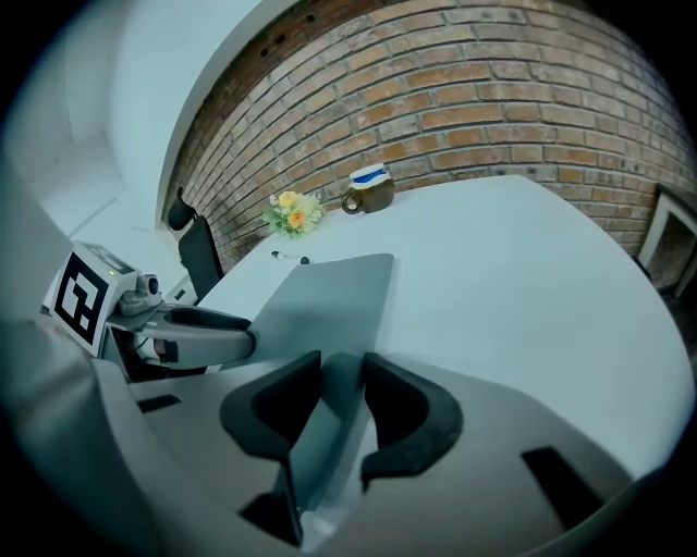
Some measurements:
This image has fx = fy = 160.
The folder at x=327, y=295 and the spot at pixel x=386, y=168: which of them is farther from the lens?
the spot at pixel x=386, y=168
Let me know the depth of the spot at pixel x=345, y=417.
about 9.1 cm
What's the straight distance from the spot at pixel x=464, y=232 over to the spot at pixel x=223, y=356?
about 29.1 cm
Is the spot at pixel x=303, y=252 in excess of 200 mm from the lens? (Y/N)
Y
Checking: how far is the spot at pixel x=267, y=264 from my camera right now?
about 34.9 cm
